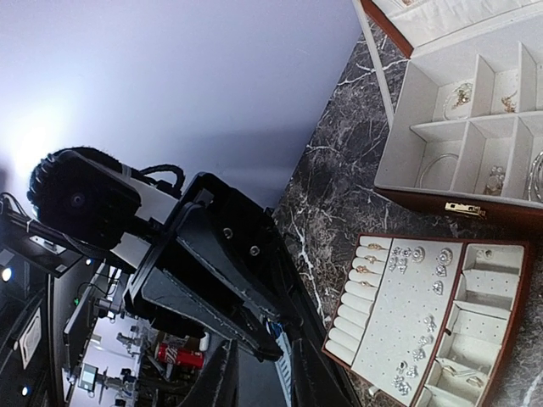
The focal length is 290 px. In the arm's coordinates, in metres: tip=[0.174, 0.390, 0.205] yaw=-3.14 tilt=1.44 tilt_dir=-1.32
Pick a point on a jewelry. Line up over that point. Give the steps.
Jewelry: pixel (450, 154)
Going straight down, the gripper lands at: (487, 361)
Gap right in the picture ≈ 0.062 m (measured parallel to the ground, though from here the point appears left of the landing spot)
Gap up in the picture ≈ 0.196 m
Picture right, in the arm's axes = (cos(yaw), sin(yaw)) = (cos(-3.14), sin(-3.14)) = (-1.000, -0.002)
Picture up, in the arm's axes = (-sin(yaw), cos(yaw)) = (0.002, -1.000)
Move = gap right × picture right + gap up × picture up = 0.062 × (-1.000, -0.002) + 0.196 × (0.002, -1.000) = (-0.062, -0.196) m
Goal = tip + move = (0.174, 0.390) + (-0.062, -0.196) = (0.112, 0.194) m
Length of the move = √((-0.062)² + (-0.196)²) = 0.206 m
Lined up before the move (within 0.02 m)? 0.206 ≥ 0.02, so no
